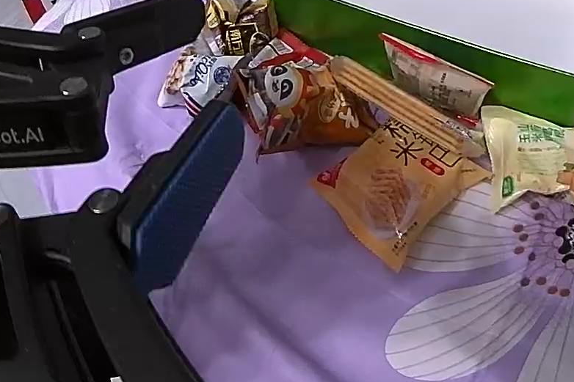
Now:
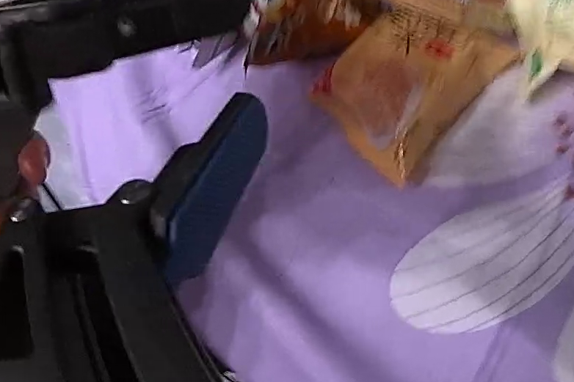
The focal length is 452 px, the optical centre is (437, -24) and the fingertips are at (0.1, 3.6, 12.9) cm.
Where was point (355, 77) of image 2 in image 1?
[358, 177]
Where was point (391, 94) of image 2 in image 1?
[392, 198]
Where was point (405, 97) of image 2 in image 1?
[405, 203]
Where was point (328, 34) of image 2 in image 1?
[329, 131]
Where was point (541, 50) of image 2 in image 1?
[513, 178]
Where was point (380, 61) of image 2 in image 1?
[381, 168]
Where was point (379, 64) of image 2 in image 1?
[380, 169]
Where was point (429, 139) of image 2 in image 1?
[418, 234]
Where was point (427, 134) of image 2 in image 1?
[417, 231]
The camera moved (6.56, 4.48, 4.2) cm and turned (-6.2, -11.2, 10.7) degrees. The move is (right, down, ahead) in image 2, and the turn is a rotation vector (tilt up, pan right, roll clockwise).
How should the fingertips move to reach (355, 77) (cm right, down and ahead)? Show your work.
Match in image 1: (358, 177)
Lens distortion: large, but it has little effect on this depth
With the camera's turn undone = (358, 177) rotated by (6.2, 11.2, -10.7) degrees = (480, 122)
Parallax in x = 480 - 355 = 125 px
Pixels from centre = 480 - 437 = 43 px
Depth = (focal length × move right - pixels from centre × move ahead) / parallax = (452 × 6.56 - 43 × 4.2) / 125 = (2965.12 - 180.6) / 125 = 2784.52 / 125 = 22.3 cm
Right of the camera ≈ -4.2 cm
Down from the camera ≈ 5.2 cm
Offset = (right, down, depth) - fingertips = (-4.2, 5.2, 22.3) - (0.1, 3.6, 12.9) = (-4.3, 1.6, 9.4) cm
Is that point where the fingertips would close? no
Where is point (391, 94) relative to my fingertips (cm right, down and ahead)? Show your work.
Match in image 1: (392, 198)
Lens distortion: large, but it has little effect on this depth
With the camera's turn undone = (392, 198) rotated by (6.2, 11.2, -10.7) degrees = (516, 138)
Parallax in x = 516 - 391 = 125 px
Pixels from centre = 516 - 437 = 79 px
Depth = (focal length × move right - pixels from centre × move ahead) / parallax = (452 × 6.56 - 79 × 4.2) / 125 = (2965.12 - 331.8) / 125 = 2633.32 / 125 = 21.1 cm
Right of the camera ≈ -2.2 cm
Down from the camera ≈ 5.7 cm
Offset = (right, down, depth) - fingertips = (-2.2, 5.7, 21.1) - (0.1, 3.6, 12.9) = (-2.3, 2.1, 8.2) cm
Is that point where the fingertips would close? no
